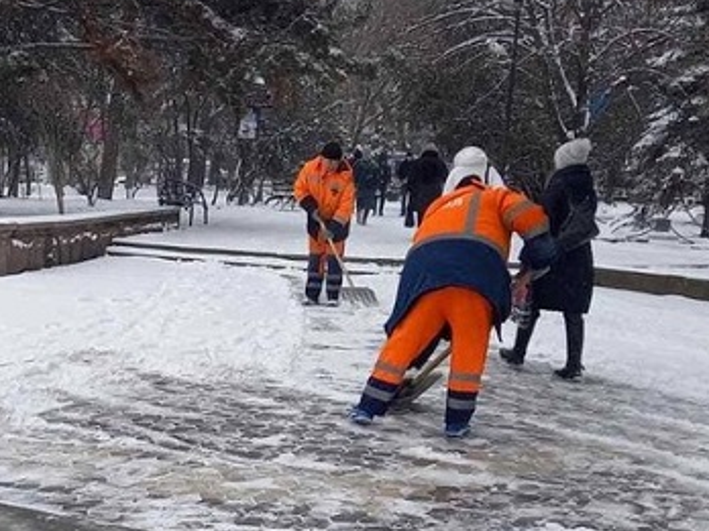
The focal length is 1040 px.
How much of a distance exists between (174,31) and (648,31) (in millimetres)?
10799

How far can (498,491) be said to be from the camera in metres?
4.91

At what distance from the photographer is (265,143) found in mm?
34933

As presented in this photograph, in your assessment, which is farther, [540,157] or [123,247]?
[540,157]

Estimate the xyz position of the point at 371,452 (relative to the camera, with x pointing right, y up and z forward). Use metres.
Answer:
(0.08, -0.99, 5.48)

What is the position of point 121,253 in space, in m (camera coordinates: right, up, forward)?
(-3.66, 0.19, 16.07)

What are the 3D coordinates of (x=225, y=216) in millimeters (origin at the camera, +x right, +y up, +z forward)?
(-3217, 1207, 25618)

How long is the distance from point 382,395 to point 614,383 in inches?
105

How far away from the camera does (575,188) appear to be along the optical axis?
7782 mm

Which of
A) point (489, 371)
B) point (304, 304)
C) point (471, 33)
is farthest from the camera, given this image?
point (471, 33)

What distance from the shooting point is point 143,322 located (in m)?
9.43

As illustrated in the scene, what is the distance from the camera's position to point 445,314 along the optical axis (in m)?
5.88

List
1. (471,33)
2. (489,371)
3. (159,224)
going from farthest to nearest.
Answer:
(471,33) > (159,224) > (489,371)

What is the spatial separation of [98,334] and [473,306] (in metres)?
3.96

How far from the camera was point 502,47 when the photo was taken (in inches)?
1047

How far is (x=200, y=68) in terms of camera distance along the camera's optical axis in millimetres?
18662

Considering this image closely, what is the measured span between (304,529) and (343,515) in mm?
259

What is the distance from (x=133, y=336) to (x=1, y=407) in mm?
2771

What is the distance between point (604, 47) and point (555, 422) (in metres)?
17.9

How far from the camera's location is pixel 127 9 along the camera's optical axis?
55.1 ft

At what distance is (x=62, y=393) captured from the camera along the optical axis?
21.1ft

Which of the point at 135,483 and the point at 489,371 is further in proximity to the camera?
the point at 489,371

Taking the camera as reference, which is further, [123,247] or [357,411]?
[123,247]
